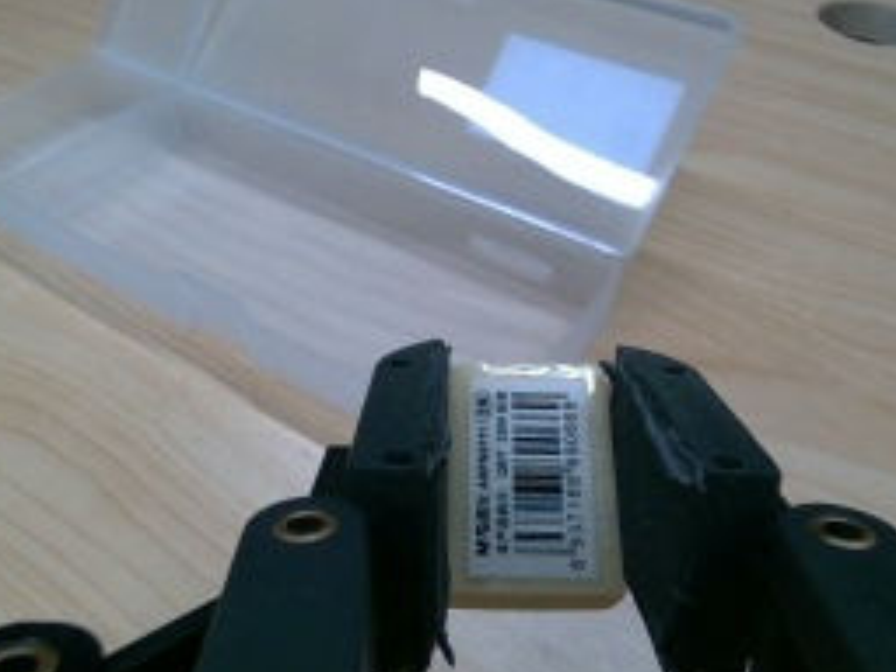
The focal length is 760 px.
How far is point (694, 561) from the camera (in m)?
0.076
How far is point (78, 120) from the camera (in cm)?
27.4
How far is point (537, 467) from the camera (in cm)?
9.6
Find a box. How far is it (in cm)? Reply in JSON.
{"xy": [243, 176], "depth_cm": 25.7}
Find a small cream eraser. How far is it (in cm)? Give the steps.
Location: (533, 491)
Endpoints: (537, 365), (537, 607)
Apparent size = 607 - 365 = 242 px
True size ≈ 3.2 cm
Distance = focal length · true size / apparent size = 760 · 3.2 / 242 = 10.0 cm
